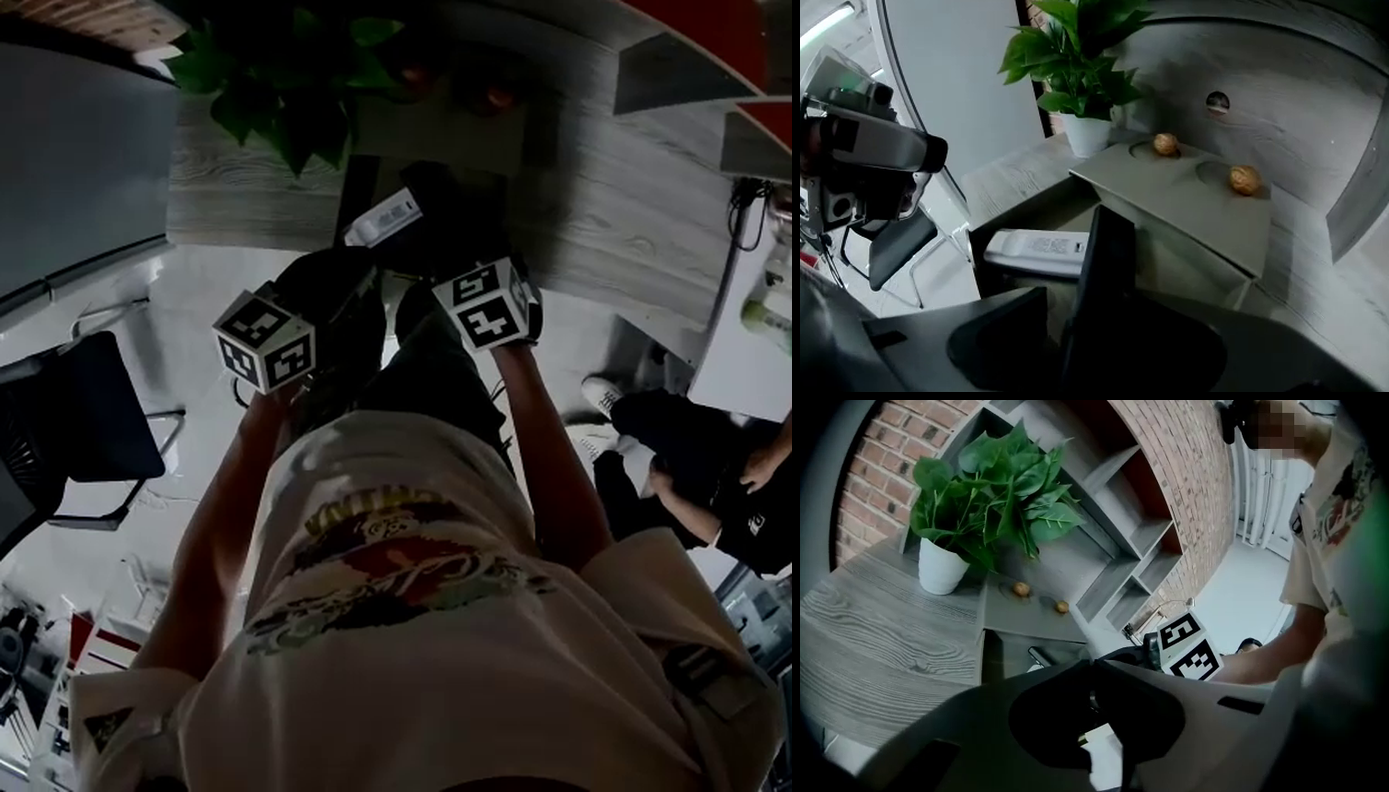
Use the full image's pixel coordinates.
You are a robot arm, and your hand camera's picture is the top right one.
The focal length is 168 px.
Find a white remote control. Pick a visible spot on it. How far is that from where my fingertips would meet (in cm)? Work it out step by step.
Where the fingertips would meet: at (1067, 289), depth ~ 10.7 cm
White remote control: at (1037, 250), depth ~ 16.7 cm
Ahead = object depth - fingertip depth = 16.7 - 10.7 = 6.0 cm
Right of the fingertips ~ -3.5 cm
Down from the fingertips ~ -1.2 cm
Total distance = sqrt(ahead**2 + right**2 + down**2) = sqrt(6.0**2 + (-3.5)**2 + (-1.2)**2) = 7.0 cm
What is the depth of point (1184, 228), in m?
0.13
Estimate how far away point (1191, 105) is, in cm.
29.2
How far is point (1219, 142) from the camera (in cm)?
28.4
